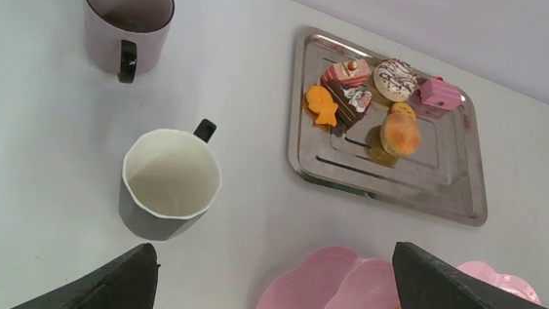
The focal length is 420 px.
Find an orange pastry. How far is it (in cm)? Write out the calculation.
Location: (322, 104)
Opposite edges: (314, 85), (331, 125)
Size in the image = √((331 − 314)² + (125 − 85)²) = 43 px
True size ≈ 6.2 cm
Depth = focal length × true size / size in the image = 420 × 6.2 / 43 = 60.6 cm
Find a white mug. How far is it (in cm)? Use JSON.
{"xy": [170, 189], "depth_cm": 44.3}
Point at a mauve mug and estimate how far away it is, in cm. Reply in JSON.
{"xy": [130, 0], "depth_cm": 47.5}
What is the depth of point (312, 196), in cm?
54.4
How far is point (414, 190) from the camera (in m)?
0.624
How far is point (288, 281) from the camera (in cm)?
46.5
